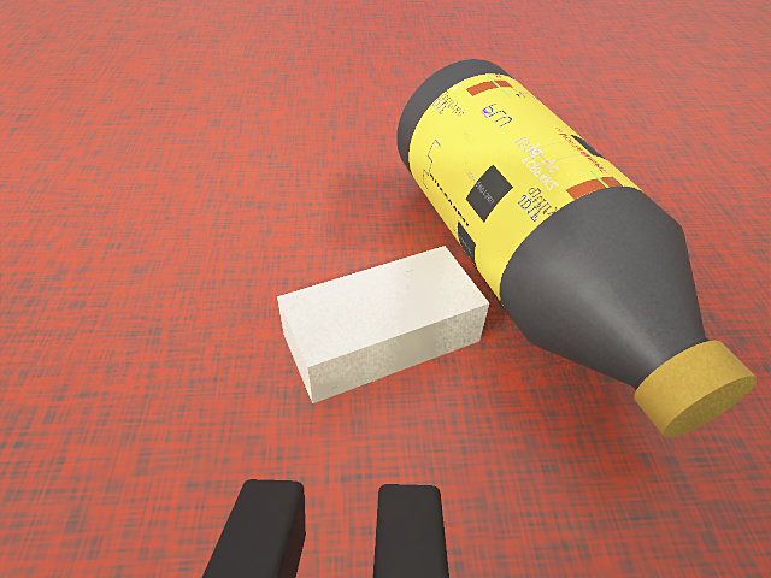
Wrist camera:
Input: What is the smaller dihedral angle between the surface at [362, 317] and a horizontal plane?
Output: ~0 deg.
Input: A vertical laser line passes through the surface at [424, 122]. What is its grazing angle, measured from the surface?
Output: ~31 deg.
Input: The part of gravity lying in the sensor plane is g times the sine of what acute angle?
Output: ~43 deg.
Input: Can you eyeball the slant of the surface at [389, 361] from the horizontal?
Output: ~90 deg.
